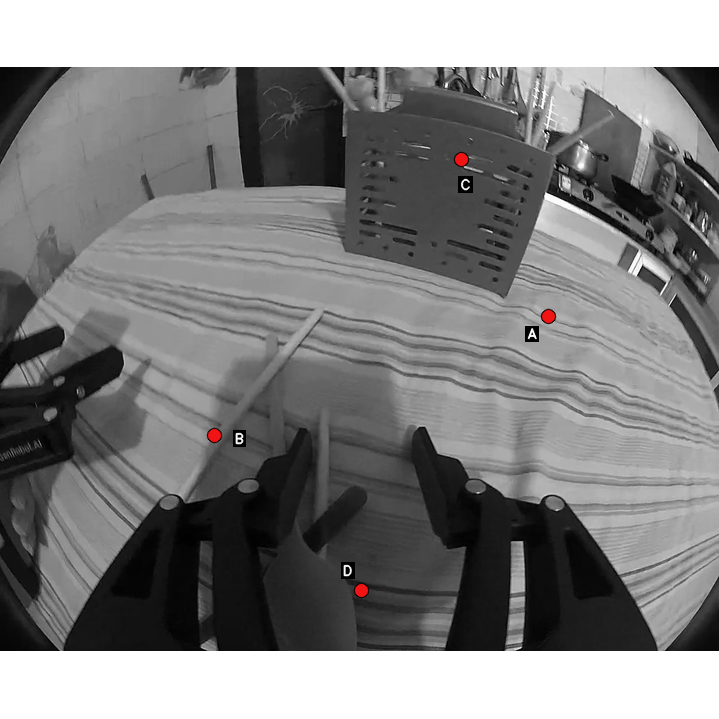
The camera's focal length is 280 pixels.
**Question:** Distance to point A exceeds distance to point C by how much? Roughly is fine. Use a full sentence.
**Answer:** Behind point C, at a greater camera distance, sits point A, by 5 cm.

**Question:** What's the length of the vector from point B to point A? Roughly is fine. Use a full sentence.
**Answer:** The real-world distance between point B and point A is approximately 25 cm.

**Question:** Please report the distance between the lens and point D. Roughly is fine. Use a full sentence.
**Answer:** From where the picture was taken, point D is about 8 cm away.

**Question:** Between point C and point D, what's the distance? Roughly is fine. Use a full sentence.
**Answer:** distance from point C to point D is roughly 25 cm

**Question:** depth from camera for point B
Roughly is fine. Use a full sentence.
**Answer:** The image puts point B at a depth of 12 cm.

